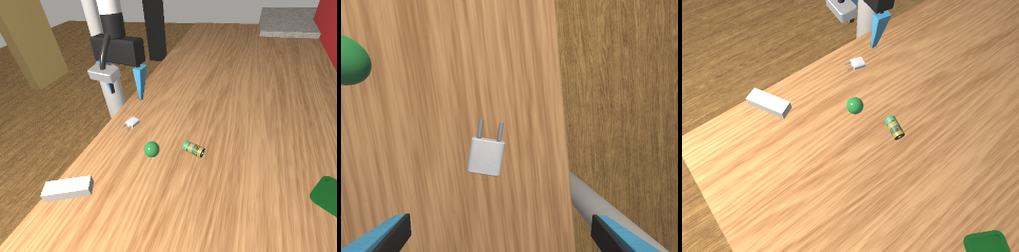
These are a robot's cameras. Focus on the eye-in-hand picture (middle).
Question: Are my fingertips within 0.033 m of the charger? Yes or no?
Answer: no

